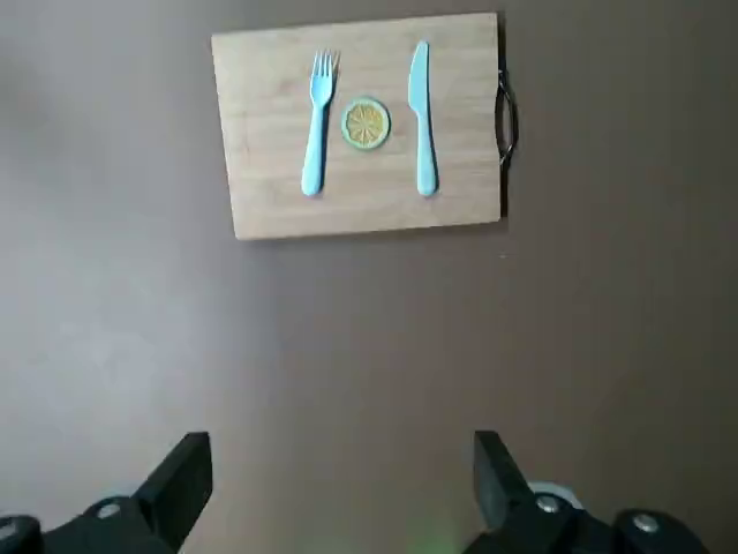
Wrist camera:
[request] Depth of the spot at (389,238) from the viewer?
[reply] 0.572 metres
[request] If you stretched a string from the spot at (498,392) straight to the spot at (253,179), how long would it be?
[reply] 0.428 metres
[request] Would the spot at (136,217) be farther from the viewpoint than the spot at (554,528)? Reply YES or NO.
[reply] YES
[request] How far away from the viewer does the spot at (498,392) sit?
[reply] 0.608 metres
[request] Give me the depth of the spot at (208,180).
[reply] 0.563 metres
